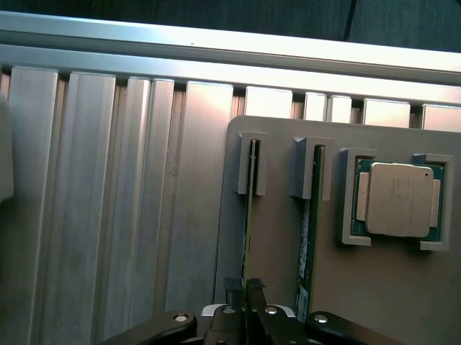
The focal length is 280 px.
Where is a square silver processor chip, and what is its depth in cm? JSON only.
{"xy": [400, 187], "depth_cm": 16.6}
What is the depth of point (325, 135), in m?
0.182
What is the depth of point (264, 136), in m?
0.162
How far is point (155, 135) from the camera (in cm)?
18.8
